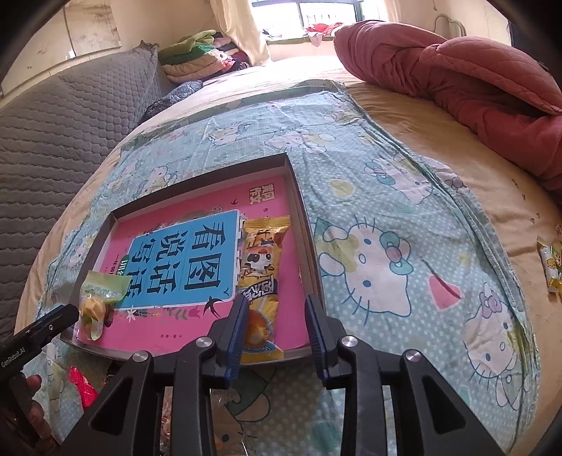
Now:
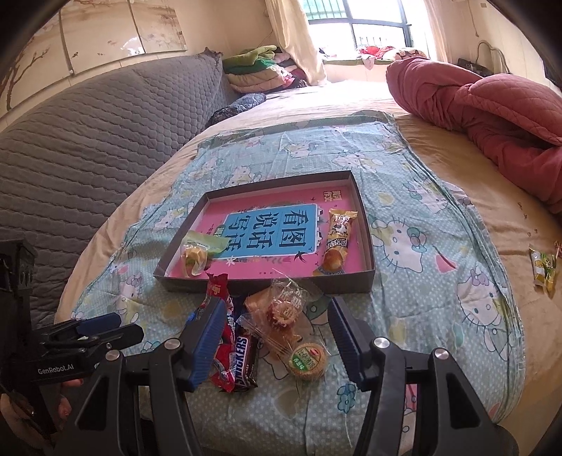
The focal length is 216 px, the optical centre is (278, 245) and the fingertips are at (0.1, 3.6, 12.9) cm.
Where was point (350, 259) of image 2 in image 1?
[287, 310]
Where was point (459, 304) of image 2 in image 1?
[466, 355]
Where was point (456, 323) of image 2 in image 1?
[461, 386]
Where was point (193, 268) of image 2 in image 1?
[92, 328]
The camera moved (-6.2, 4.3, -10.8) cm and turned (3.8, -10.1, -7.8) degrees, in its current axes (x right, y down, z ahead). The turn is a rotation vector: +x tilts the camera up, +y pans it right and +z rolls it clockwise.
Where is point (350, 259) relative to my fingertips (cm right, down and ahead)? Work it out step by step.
In image 1: (287, 310)
Lens distortion: small
Corrected for the turn = (287, 310) rotated by (-3.8, 10.1, 7.8) degrees = (316, 331)
Parallax in y = 331 - 259 = 72 px
Pixels from centre = 331 - 245 = 86 px
Depth = (focal length * move down - pixels from centre * move ahead) / parallax = (216 * 4.3 - 86 * (-10.8)) / 72 = (928.8 - (-928.8)) / 72 = 1857.6 / 72 = 25.8 cm
Right of the camera ~ 8.9 cm
Down from the camera ~ 1.8 cm
Offset = (right, down, depth) - fingertips = (8.9, 1.8, 25.8) - (0.1, 3.6, 12.9) = (8.8, -1.8, 12.9) cm
Is that point where the fingertips would close? no
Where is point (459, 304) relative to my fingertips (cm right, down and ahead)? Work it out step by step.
In image 1: (466, 355)
Lens distortion: too large to triangulate
Depth by eye ~ 17.3 cm
Right of the camera ~ 20.5 cm
Down from the camera ~ 6.7 cm
Offset = (right, down, depth) - fingertips = (20.5, 6.7, 17.3) - (0.1, 3.6, 12.9) = (20.4, 3.1, 4.4) cm
Is that point where the fingertips would close? no
